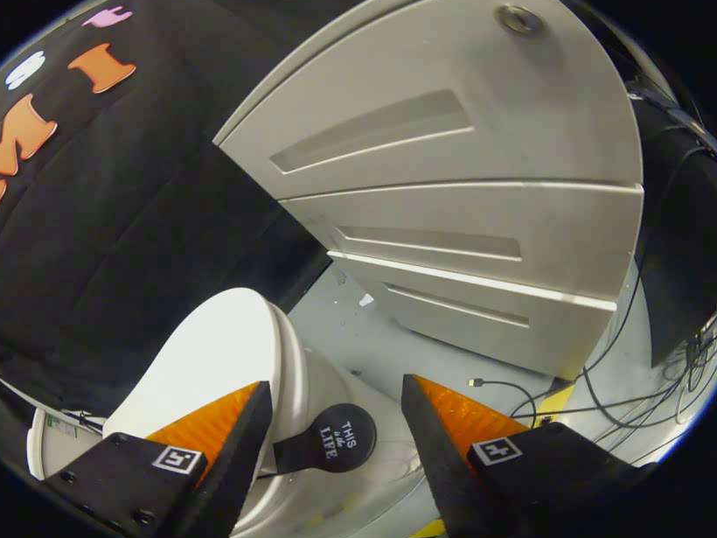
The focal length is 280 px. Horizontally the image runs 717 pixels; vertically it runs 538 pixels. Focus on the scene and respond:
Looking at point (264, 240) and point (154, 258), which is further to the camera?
point (264, 240)

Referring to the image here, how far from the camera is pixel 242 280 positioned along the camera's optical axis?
1308 millimetres

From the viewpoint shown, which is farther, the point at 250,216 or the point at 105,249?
the point at 250,216

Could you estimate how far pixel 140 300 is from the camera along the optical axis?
957 mm

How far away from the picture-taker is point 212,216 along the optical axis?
3.424 feet

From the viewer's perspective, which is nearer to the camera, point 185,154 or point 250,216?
point 185,154

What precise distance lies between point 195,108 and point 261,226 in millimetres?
690

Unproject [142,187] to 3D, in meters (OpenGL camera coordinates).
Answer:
(-0.799, 0.352, -0.776)

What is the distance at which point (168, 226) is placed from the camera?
3.036ft

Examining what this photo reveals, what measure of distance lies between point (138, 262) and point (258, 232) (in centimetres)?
57.8

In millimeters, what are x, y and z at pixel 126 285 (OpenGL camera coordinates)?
(-968, -84, -882)

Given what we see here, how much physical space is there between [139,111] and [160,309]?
989mm

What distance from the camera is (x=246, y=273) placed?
1301 mm

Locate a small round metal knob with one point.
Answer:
[520,20]

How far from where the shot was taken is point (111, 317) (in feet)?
2.859

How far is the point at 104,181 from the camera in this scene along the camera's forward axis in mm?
645

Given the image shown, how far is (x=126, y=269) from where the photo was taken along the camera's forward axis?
857 millimetres

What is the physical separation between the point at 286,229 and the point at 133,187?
0.774 meters
